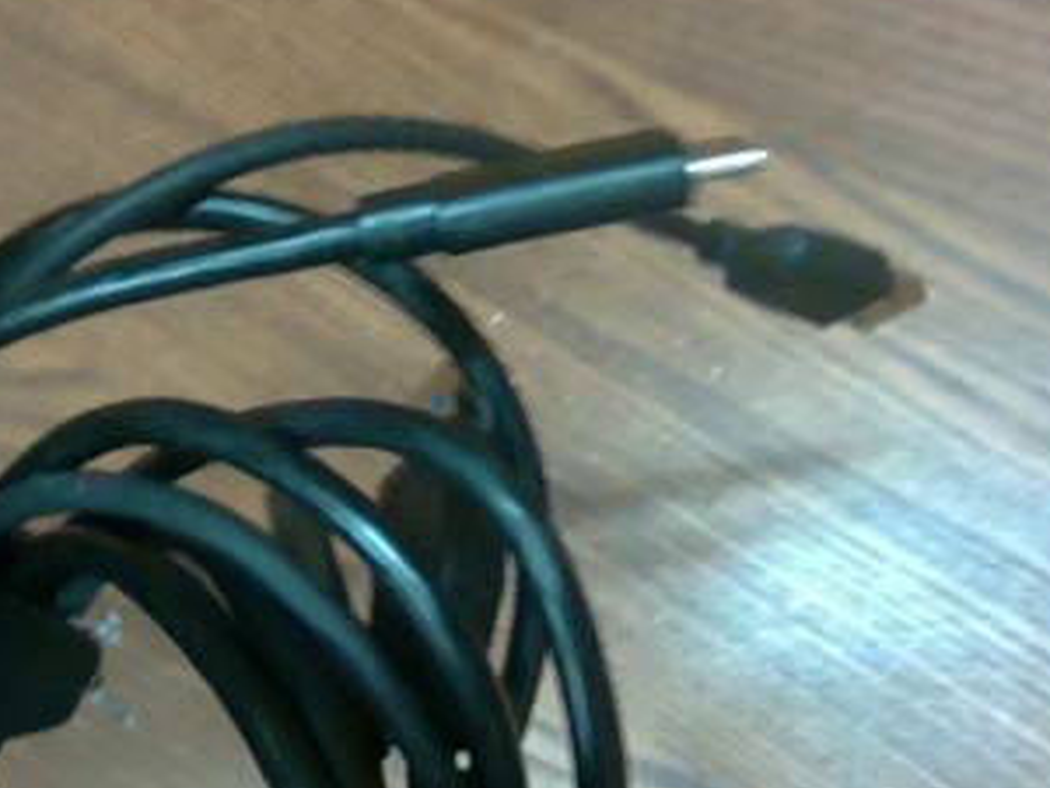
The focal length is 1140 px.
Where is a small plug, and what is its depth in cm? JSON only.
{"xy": [806, 274], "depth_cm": 30.9}
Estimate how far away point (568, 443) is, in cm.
32.0
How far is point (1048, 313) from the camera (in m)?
0.29
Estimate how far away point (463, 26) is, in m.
0.35
